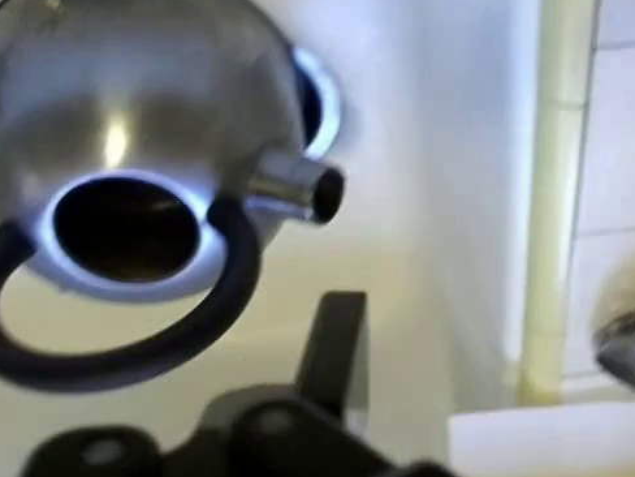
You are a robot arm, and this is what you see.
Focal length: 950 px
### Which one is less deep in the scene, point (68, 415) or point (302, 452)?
point (302, 452)

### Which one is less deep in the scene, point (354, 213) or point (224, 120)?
point (224, 120)

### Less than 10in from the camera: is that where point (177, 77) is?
No.

